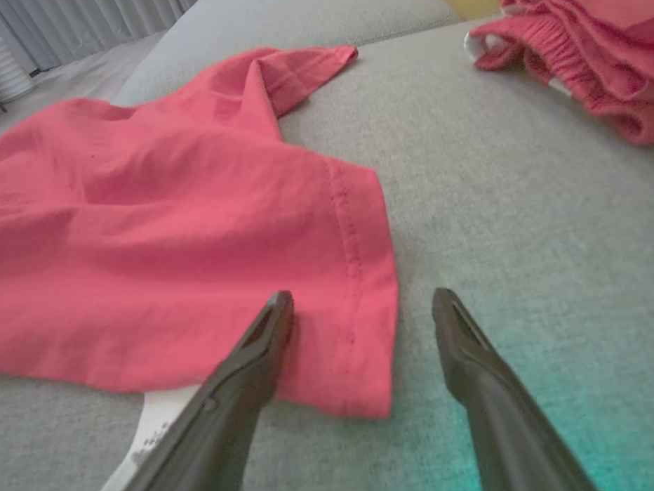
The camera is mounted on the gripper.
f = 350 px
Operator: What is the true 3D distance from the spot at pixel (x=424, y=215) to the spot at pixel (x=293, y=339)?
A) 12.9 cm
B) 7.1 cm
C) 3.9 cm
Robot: B) 7.1 cm
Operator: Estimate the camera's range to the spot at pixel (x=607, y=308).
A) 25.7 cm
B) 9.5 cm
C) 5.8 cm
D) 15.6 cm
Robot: B) 9.5 cm
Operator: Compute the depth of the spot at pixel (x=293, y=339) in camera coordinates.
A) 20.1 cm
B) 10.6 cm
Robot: B) 10.6 cm
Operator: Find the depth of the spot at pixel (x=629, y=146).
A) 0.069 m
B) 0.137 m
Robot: B) 0.137 m
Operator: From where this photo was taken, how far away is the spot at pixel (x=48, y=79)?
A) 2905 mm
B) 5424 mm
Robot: A) 2905 mm
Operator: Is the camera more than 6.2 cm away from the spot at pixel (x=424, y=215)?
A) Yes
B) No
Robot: A) Yes
